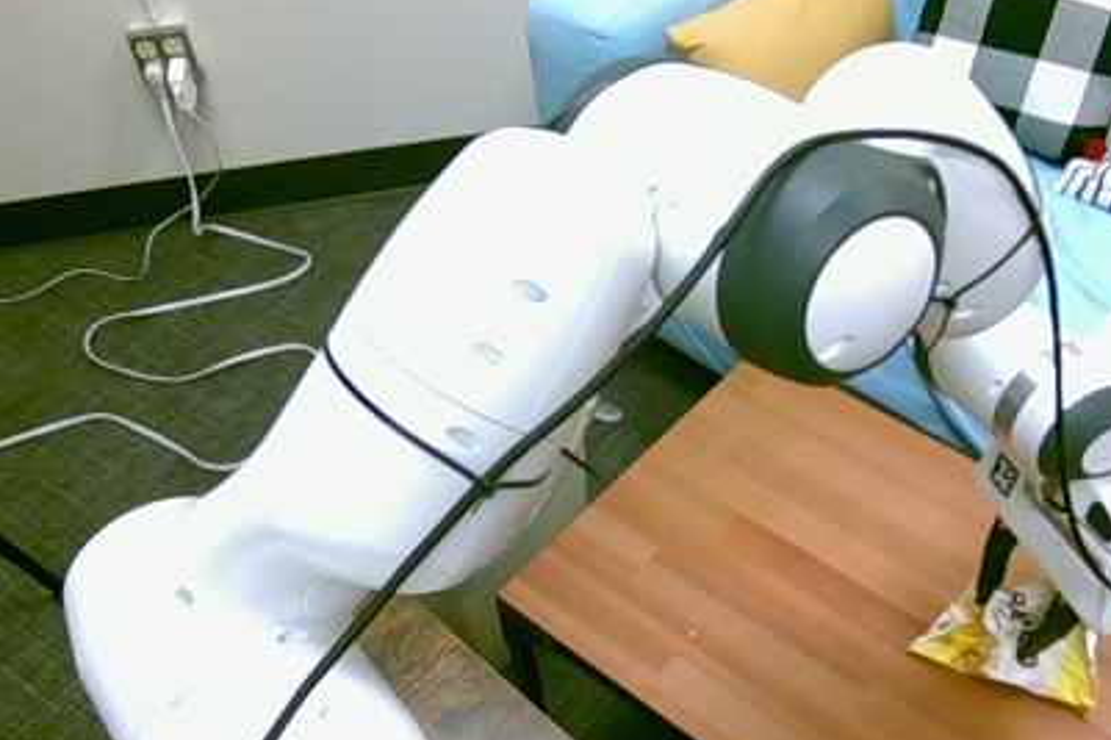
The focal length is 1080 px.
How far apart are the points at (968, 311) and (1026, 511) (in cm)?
40.6
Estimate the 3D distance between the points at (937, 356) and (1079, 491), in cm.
15.9
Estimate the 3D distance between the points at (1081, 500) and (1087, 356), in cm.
13.9
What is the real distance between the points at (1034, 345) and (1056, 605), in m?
0.258
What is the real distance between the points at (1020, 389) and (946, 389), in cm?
7.2
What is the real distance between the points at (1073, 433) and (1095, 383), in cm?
3.8
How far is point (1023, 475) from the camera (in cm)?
94.2
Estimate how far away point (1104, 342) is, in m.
0.768
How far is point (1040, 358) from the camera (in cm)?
76.6
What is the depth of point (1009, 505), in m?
0.956
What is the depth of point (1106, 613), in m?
0.843
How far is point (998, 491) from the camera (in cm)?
97.1
